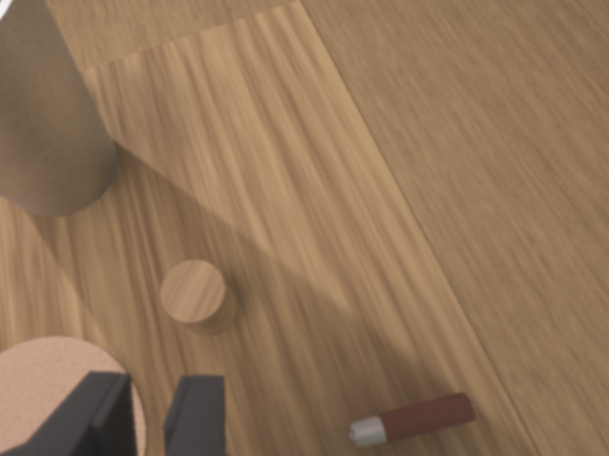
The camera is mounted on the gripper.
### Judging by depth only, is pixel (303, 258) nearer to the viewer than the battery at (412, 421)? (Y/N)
N

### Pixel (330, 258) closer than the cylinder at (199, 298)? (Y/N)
N

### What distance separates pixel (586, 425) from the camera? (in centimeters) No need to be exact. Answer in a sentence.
Pixel (586, 425) lies at roughly 91 cm from the camera.

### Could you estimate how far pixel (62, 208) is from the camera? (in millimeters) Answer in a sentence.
The estimated depth of pixel (62, 208) from the camera is 197 mm.

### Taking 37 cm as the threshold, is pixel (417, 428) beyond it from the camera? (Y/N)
N

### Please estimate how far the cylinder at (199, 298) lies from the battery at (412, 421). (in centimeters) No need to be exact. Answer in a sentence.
The actual distance between the cylinder at (199, 298) and the battery at (412, 421) is close to 9 cm.

